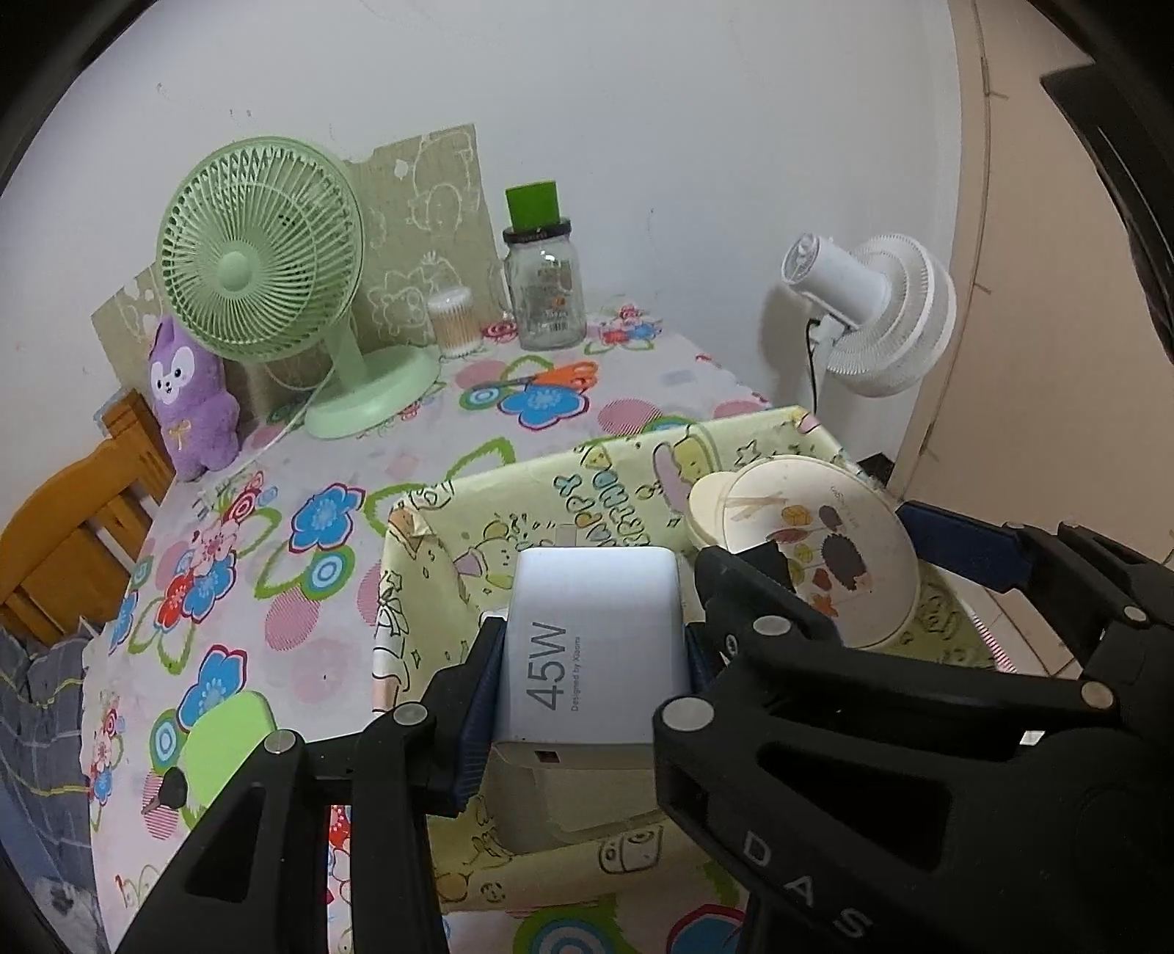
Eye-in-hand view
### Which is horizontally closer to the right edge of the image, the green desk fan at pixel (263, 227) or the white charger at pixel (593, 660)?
the white charger

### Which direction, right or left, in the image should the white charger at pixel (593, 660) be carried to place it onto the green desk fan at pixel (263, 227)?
left

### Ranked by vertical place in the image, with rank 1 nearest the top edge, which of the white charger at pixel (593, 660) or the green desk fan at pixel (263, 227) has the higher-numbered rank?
the white charger

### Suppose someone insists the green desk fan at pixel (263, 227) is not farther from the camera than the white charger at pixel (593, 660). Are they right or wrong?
wrong

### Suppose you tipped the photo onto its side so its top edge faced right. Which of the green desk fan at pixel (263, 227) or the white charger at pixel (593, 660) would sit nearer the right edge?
the green desk fan

